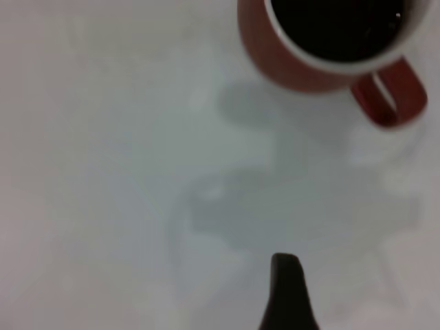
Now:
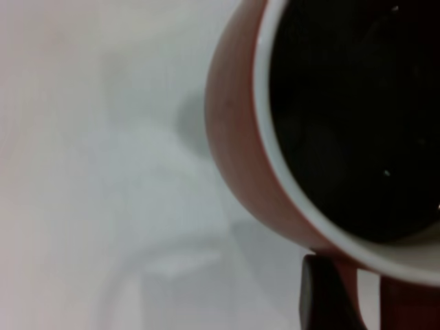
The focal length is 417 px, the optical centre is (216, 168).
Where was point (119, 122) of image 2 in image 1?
out of view
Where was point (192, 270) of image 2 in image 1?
out of view
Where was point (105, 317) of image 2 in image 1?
[106, 17]
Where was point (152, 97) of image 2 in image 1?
out of view
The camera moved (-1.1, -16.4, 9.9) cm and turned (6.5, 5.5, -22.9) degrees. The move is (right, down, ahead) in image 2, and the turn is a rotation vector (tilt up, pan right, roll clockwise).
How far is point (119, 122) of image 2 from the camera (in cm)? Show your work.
Same point in image 1: out of view, so can't triangulate
Depth ≈ 18.7 cm
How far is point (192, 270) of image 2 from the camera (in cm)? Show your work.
Same point in image 1: out of view, so can't triangulate
Depth ≈ 19.4 cm
